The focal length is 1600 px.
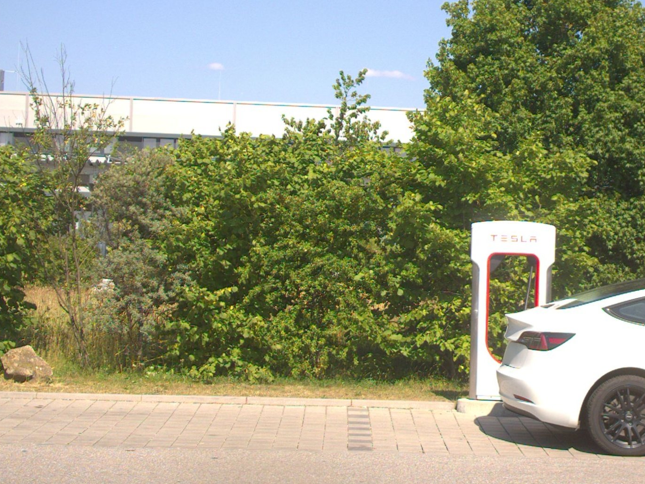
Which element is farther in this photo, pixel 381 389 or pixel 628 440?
pixel 381 389

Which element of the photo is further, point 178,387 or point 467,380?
point 467,380

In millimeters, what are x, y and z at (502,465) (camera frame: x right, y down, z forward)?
(1322, 1629, 11750)

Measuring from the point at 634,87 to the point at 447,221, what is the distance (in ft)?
13.2

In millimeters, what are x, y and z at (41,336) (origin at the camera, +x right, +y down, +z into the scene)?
(-3398, 1132, 19548)

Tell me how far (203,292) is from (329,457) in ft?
18.1

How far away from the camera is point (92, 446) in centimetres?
1236

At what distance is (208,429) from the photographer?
44.9 feet

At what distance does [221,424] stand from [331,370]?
3636mm

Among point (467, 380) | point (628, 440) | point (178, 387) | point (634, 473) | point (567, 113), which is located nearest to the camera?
point (634, 473)

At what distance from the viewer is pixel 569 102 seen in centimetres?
1946

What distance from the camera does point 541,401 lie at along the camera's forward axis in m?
13.0

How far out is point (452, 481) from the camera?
35.1ft

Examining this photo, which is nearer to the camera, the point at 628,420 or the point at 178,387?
the point at 628,420

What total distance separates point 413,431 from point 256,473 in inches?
120

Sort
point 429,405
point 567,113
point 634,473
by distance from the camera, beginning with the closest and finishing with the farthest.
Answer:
point 634,473 → point 429,405 → point 567,113

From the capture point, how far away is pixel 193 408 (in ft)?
48.9

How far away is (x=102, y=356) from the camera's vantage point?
1822 cm

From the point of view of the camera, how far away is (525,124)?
19625 millimetres

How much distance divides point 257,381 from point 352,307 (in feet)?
4.36

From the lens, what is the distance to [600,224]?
1974cm

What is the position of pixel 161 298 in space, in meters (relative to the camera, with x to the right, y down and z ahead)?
(-1.74, 0.60, 17.35)

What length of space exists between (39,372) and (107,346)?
2.66 metres
